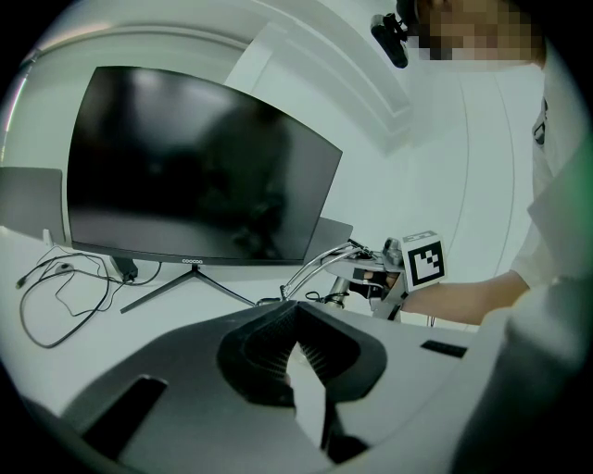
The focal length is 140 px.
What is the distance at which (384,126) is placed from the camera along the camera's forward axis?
688 mm

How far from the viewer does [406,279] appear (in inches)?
6.15

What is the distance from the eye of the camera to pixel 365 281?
0.641ft

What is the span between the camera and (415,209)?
2.281ft

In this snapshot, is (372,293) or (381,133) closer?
(372,293)

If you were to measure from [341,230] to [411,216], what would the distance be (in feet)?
1.59

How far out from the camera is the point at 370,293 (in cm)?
22.2

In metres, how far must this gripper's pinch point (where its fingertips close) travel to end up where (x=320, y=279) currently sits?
0.50

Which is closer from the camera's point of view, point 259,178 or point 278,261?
point 259,178

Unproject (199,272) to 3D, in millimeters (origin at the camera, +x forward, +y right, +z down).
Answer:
(336, -273, 104)

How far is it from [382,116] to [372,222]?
72.5cm

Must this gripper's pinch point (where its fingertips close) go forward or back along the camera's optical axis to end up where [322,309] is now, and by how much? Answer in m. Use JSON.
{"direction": "back", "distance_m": 0.020}

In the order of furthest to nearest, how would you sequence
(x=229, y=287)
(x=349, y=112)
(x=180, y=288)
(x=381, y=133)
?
(x=381, y=133)
(x=349, y=112)
(x=229, y=287)
(x=180, y=288)

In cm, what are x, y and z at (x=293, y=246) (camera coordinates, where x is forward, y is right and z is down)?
(39.7, -1.3, 3.2)

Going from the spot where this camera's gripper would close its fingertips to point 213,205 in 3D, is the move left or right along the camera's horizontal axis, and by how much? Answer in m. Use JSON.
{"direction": "left", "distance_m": 0.171}

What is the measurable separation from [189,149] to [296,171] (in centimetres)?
22.2

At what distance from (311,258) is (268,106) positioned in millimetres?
587

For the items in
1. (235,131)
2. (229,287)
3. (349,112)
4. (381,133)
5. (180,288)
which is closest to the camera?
(235,131)

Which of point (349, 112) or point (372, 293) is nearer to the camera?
point (372, 293)

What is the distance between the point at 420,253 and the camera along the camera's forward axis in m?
0.15

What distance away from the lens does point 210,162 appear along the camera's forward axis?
8.26 inches

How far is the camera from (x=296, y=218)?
36.2 centimetres

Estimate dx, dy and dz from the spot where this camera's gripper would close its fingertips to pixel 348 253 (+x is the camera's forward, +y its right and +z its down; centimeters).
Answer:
(10.8, 7.5, -2.5)

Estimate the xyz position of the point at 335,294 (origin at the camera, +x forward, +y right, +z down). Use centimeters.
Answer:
(23.3, 6.8, 10.6)

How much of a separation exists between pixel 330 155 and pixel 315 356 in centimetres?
39.8

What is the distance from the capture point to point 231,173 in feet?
0.78

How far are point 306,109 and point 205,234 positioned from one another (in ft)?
1.93
